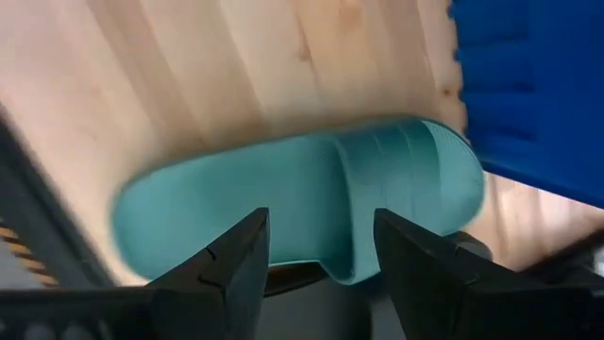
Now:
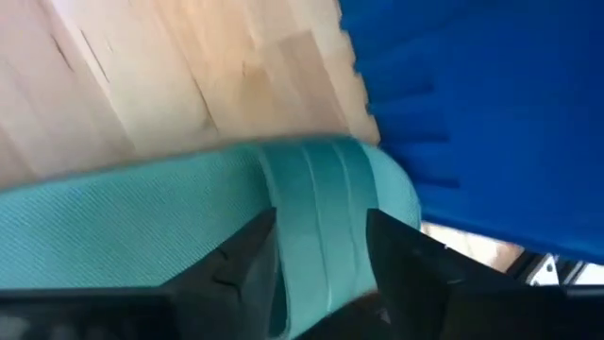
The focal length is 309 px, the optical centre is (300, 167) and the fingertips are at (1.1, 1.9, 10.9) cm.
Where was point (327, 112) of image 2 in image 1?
[415, 61]
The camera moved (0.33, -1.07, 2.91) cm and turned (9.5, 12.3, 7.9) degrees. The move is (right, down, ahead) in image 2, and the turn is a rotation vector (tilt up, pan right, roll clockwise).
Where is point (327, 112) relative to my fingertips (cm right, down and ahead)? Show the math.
Match in image 1: (415, 61)
Lens distortion: small
With the camera's turn undone = (415, 61) rotated by (-9.5, -12.3, -7.9) degrees = (330, 110)
Shift in x = 330 - 327 = 3 px, too small to triangulate
Depth by eye: about 20.3 cm
Right of the camera = (x - centre x) * depth / focal length = (327 - 300) * 20.3 / 309 = 1.8 cm
Down from the camera = (y - centre y) * depth / focal length = (112 - 167) * 20.3 / 309 = -3.6 cm
From the fingertips = (right, down, depth) - fingertips = (1.8, -3.6, 20.3) - (1.1, 1.9, 10.9) = (0.7, -5.5, 9.4) cm
Between the fingers? no
